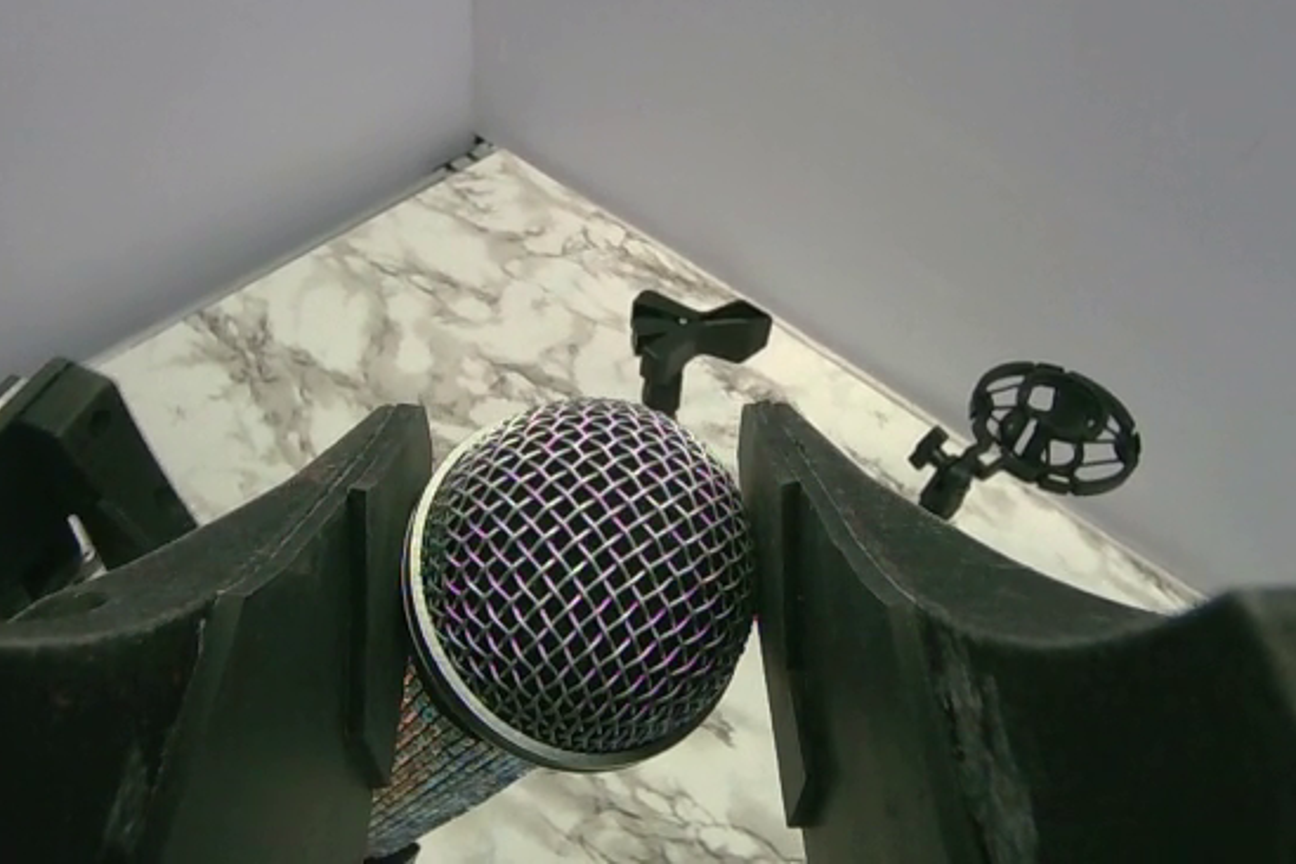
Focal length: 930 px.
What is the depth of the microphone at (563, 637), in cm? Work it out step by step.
Real span ≈ 4.3 cm
Endpoints: (408, 618), (738, 660)
Span in pixels = √((738 - 408)² + (660 - 618)²) = 333 px
Depth = focal length · real span / span in pixels = 930 · 4.3 / 333 = 12.0 cm
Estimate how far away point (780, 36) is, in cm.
71.2
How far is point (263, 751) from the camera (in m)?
0.077
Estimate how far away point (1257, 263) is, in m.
0.562
